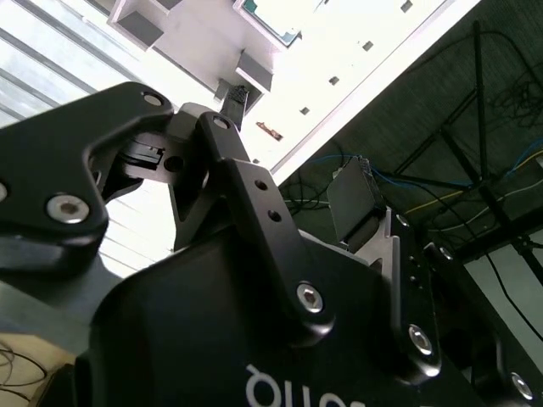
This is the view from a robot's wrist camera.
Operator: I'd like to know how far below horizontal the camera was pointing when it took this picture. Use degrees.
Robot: 49 deg
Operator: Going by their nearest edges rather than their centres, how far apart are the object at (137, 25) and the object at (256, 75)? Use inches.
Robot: 2.6 inches
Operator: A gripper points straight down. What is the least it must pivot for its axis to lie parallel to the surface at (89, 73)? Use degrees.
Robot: 90 deg
